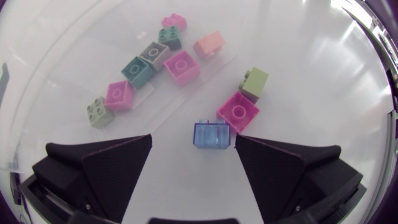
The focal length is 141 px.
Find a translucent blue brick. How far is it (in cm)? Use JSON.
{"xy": [211, 135], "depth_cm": 11.7}
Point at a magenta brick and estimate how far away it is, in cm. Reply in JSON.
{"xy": [237, 112], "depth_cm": 13.3}
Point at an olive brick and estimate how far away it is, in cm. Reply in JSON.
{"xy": [254, 82], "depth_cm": 12.9}
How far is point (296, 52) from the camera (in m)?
0.172
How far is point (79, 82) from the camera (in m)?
0.220
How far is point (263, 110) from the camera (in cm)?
14.6
